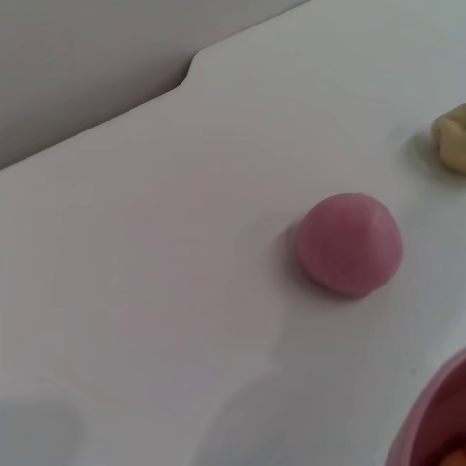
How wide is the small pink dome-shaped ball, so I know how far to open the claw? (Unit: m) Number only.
0.061
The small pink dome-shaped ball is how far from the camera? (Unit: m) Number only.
0.346
